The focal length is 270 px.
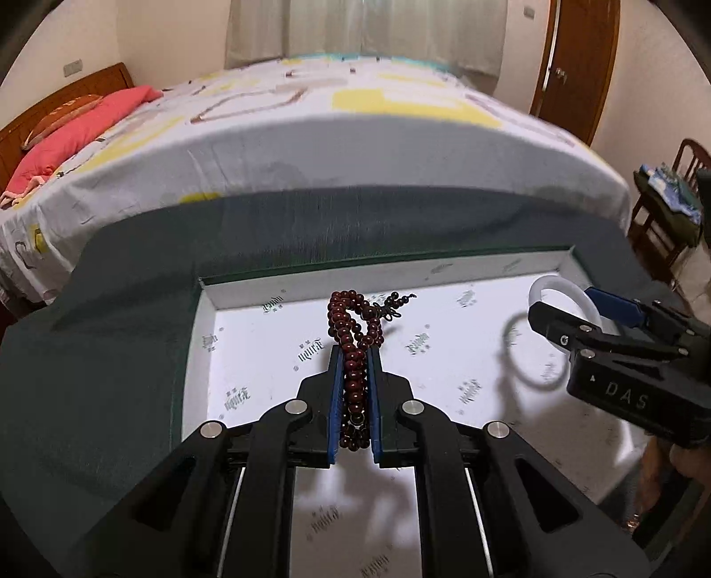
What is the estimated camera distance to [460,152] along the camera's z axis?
0.32 meters

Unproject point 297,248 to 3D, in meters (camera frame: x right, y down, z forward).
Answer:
(-0.055, -0.036, 0.248)

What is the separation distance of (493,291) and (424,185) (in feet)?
0.63

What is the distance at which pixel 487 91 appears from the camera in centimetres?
132.1

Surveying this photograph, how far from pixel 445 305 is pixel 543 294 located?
0.10 metres

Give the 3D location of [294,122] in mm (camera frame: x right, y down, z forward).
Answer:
(-77, -207, 293)

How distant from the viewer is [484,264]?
0.20 meters

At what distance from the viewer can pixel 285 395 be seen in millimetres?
154

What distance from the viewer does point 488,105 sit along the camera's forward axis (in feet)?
1.48

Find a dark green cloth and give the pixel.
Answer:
(111, 356)

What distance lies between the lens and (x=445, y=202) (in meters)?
0.31

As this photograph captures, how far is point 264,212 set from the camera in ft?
0.94

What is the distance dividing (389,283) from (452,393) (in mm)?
89

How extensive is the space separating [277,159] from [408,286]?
0.791 feet

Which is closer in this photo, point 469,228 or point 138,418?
point 138,418

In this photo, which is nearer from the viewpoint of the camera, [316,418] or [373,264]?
[316,418]

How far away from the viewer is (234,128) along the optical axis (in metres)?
0.29
